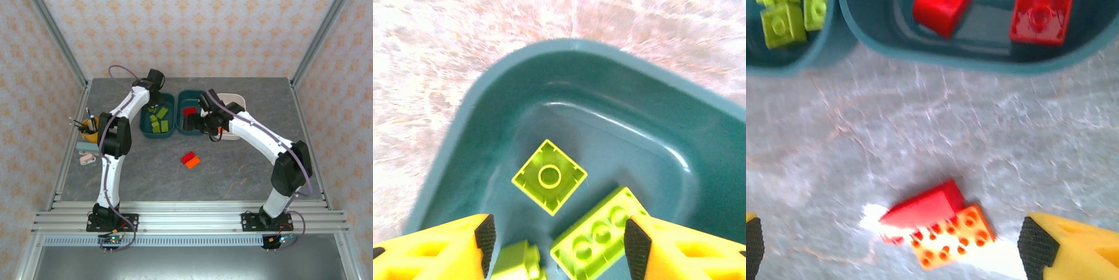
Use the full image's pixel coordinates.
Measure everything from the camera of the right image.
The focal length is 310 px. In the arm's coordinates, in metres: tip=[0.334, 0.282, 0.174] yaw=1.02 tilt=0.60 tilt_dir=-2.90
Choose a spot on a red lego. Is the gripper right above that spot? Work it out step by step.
Red lego: pixel (925, 208)
Where the gripper would land: (979, 148)
Offset right in the picture: about -0.032 m
Offset up in the picture: about -0.041 m
Picture right, in the arm's axes = (cos(yaw), sin(yaw)) = (cos(1.02), sin(1.02)) = (0.523, 0.852)
Picture up, in the arm's axes = (-sin(yaw), cos(yaw)) = (-0.852, 0.523)
Move = offset right * picture right + offset up * picture up = -0.032 * (0.523, 0.852) + (-0.041) * (-0.852, 0.523) = (0.018, -0.049) m
Goal = tip + move = (0.334, 0.282) + (0.018, -0.049) = (0.352, 0.233) m
Length of the move = sqrt(0.018^2 + (-0.049)^2) = 0.052 m
Lined up (within 0.02 m)? 0.052 >= 0.02, so no
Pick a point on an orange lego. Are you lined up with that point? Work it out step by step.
Orange lego: pixel (952, 237)
Where the gripper would land: (979, 148)
Offset right in the picture: about -0.018 m
Offset up in the picture: about -0.068 m
Picture right, in the arm's axes = (cos(yaw), sin(yaw)) = (cos(1.02), sin(1.02)) = (0.523, 0.852)
Picture up, in the arm's axes = (-sin(yaw), cos(yaw)) = (-0.852, 0.523)
Move = offset right * picture right + offset up * picture up = -0.018 * (0.523, 0.852) + (-0.068) * (-0.852, 0.523) = (0.049, -0.051) m
Goal = tip + move = (0.334, 0.282) + (0.049, -0.051) = (0.383, 0.231) m
Length of the move = sqrt(0.049^2 + (-0.051)^2) = 0.071 m
Lined up (within 0.02 m)? 0.071 >= 0.02, so no
